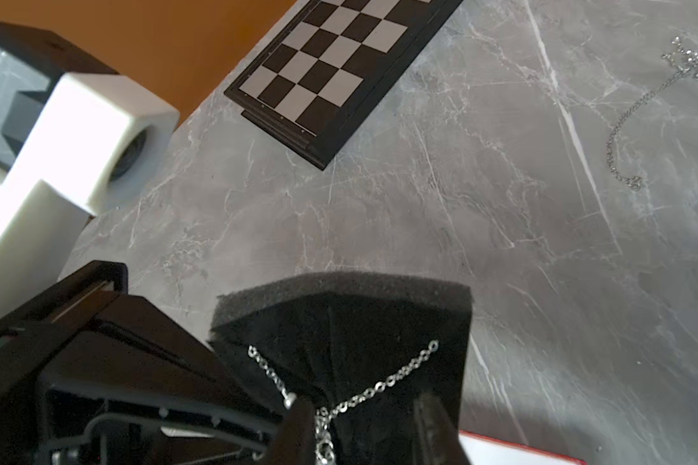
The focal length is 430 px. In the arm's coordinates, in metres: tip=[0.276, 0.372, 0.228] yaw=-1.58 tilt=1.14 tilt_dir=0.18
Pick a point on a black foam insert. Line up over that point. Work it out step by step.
Black foam insert: pixel (361, 323)
Where the gripper would land: (405, 436)
Offset right in the picture: about -0.005 m
Offset up in the picture: about 0.024 m
Picture right, in the arm's axes = (cos(yaw), sin(yaw)) = (cos(-1.58), sin(-1.58)) = (-0.009, -1.000)
Picture up, in the arm's axes = (-sin(yaw), cos(yaw)) = (1.000, -0.009)
Move = offset right * picture right + offset up * picture up = -0.005 * (-0.009, -1.000) + 0.024 * (1.000, -0.009) = (0.024, 0.005) m
Goal = tip + move = (0.276, 0.372) + (0.024, 0.005) = (0.300, 0.377) m
Distance to move = sqrt(0.024^2 + 0.005^2) = 0.025 m
Lined up to begin with (within 0.02 m)? 0.025 >= 0.02, so no
